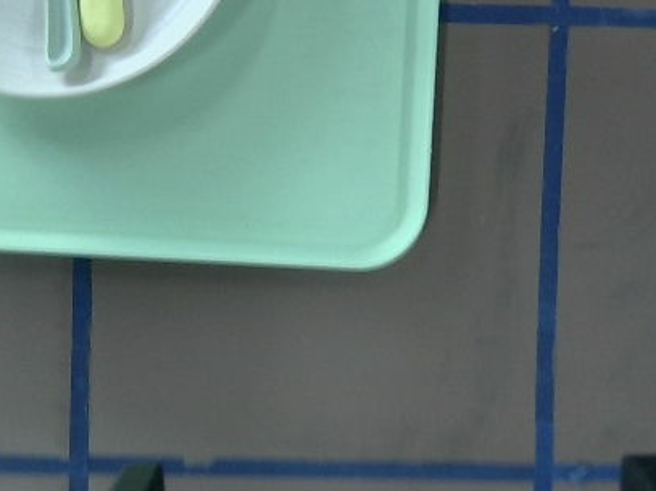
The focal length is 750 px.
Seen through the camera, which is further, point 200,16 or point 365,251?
point 365,251

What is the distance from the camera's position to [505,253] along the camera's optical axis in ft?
1.289

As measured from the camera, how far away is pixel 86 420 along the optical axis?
0.395 metres

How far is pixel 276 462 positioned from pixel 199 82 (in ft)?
0.664

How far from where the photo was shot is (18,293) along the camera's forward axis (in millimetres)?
389

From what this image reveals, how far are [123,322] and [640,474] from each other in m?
0.301

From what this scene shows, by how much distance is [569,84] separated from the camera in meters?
0.386

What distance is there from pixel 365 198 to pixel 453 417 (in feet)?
0.410

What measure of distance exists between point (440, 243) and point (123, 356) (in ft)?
0.576

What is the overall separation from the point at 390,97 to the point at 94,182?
6.26 inches

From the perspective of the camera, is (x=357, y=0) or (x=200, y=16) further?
(x=357, y=0)

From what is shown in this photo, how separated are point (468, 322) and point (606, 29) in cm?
16.9

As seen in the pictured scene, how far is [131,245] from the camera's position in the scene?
0.381 m

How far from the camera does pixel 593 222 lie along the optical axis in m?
0.392

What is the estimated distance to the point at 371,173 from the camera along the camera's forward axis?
386 mm

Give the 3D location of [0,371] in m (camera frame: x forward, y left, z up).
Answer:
(0.392, 0.170, -0.065)

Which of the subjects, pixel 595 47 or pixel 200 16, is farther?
pixel 595 47

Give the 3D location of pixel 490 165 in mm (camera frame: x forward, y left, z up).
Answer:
(389, -85, 42)

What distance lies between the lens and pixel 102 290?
39.0 cm

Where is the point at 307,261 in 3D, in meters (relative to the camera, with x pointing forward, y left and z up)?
(0.381, 0.011, -0.008)

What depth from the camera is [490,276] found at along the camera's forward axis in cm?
39.4
